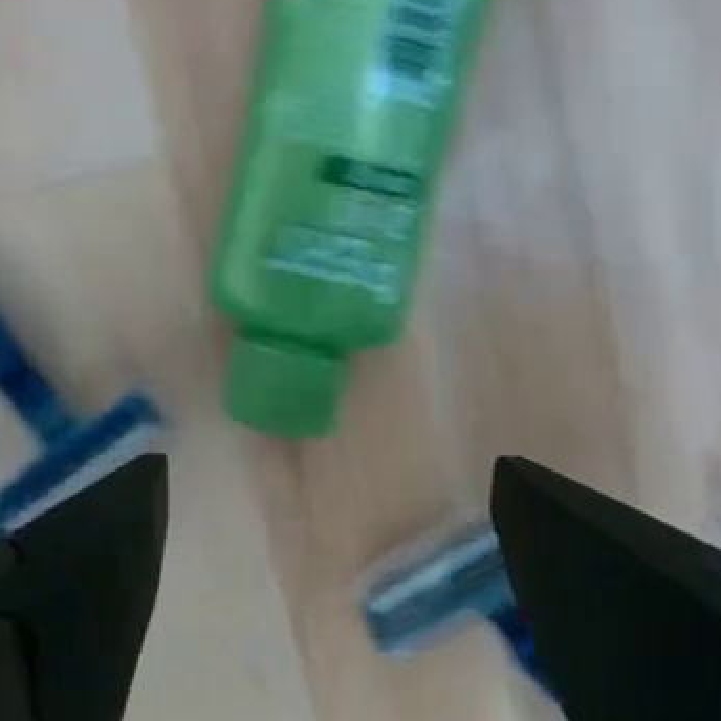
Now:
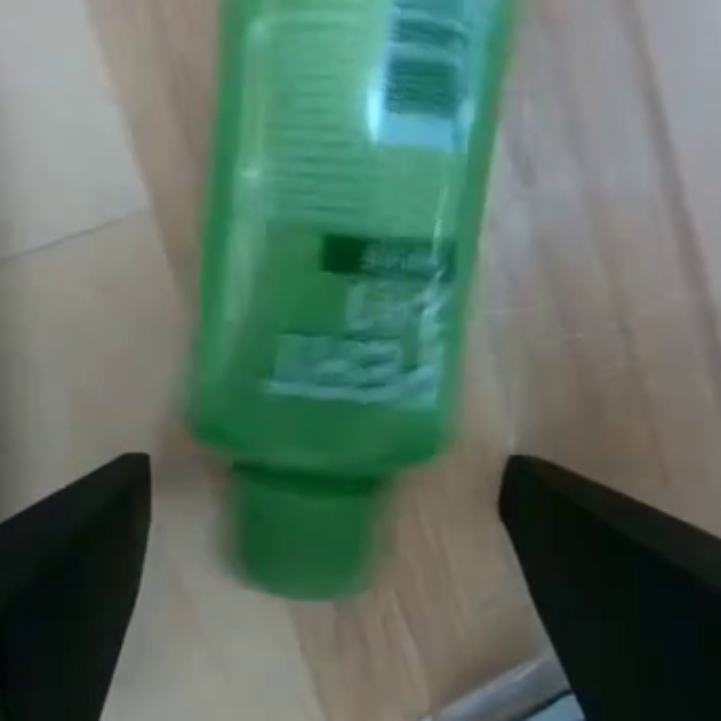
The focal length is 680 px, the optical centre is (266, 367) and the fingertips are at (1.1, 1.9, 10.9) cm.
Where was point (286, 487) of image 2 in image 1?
[271, 344]
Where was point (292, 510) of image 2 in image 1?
[277, 363]
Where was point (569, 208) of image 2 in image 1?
[489, 174]
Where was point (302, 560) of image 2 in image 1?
[285, 404]
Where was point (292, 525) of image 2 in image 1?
[277, 375]
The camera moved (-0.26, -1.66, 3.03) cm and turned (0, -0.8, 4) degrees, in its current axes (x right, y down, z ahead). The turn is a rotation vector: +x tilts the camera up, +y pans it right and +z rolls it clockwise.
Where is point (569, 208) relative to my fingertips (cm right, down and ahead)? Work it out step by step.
In image 1: (489, 174)
Lens distortion: small
Corrected for the turn = (489, 174) rotated by (0, 0.8, -4) degrees = (485, 158)
Parallax in x = 485 - 569 = -84 px
Pixels from centre = 485 - 266 = 219 px
Depth = (focal length * move right - pixels from centre * move ahead) / parallax = (680 * (-0.26) - 219 * 3.03) / (-84) = (-176.8 - 663.57) / (-84) = -840.37 / (-84) = 10.0 cm
Right of the camera = (x - centre x) * depth / focal length = (569 - 266) * 10.0 / 680 = 4.5 cm
Down from the camera = (y - centre y) * depth / focal length = (208 - 367) * 10.0 / 680 = -2.3 cm
From the fingertips = (right, down, depth) - fingertips = (4.5, -2.3, 10.0) - (1.1, 1.9, 10.9) = (3.4, -4.2, -0.9) cm
Between the fingers? no
